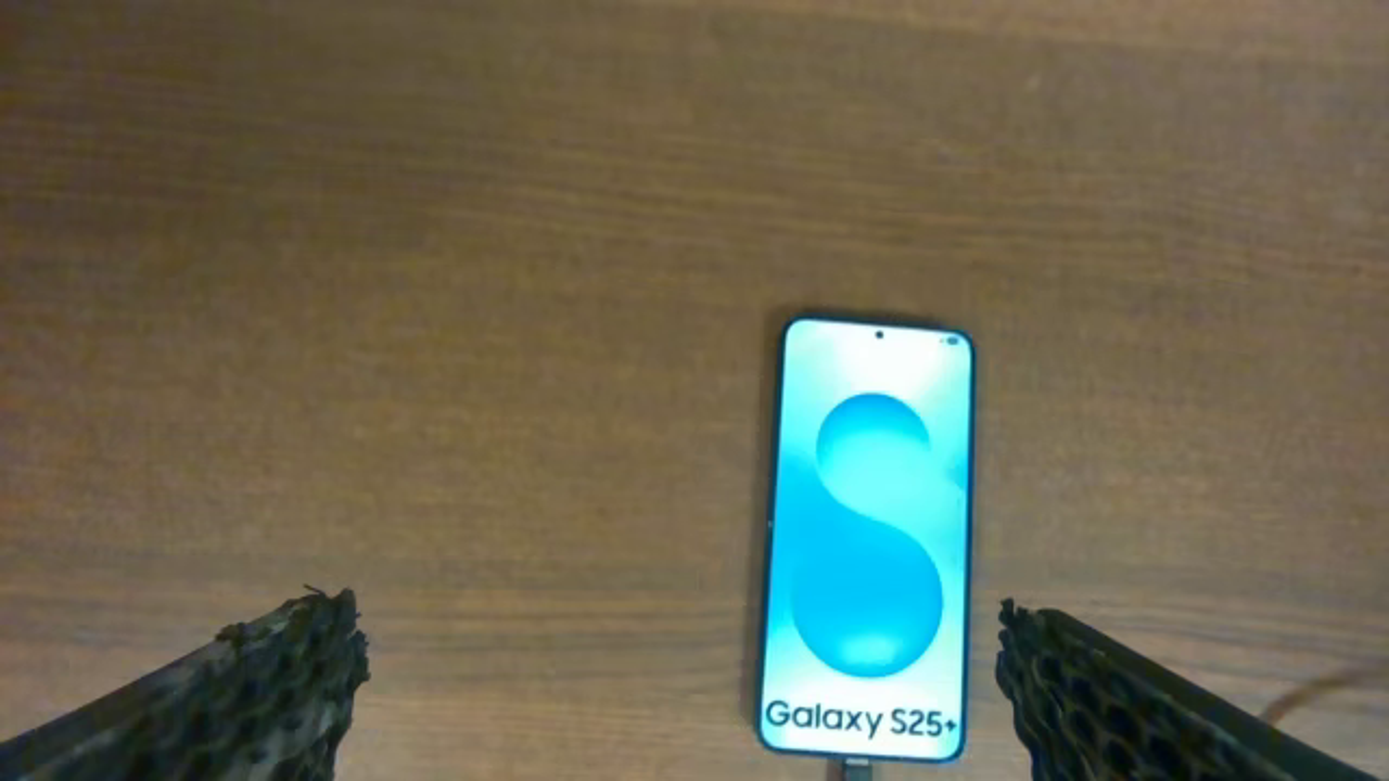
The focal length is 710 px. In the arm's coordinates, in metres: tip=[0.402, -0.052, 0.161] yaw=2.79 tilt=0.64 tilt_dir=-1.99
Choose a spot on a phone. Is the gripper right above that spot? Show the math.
Phone: at (864, 608)
Where the gripper would land: (670, 565)
Offset right in the picture ≈ 0.071 m
Offset up in the picture ≈ -0.014 m
Picture right, in the arm's axes = (cos(yaw), sin(yaw)) = (cos(2.79), sin(2.79)) = (-0.939, 0.344)
Picture up, in the arm's axes = (-sin(yaw), cos(yaw)) = (-0.344, -0.939)
Move = offset right × picture right + offset up × picture up = 0.071 × (-0.939, 0.344) + (-0.014) × (-0.344, -0.939) = (-0.062, 0.038) m
New position = tip + move = (0.402, -0.052) + (-0.062, 0.038) = (0.340, -0.014) m
Distance to move = √((-0.062)² + 0.038²) = 0.073 m
Lined up (within 0.02 m)? 0.073 ≥ 0.02, so no
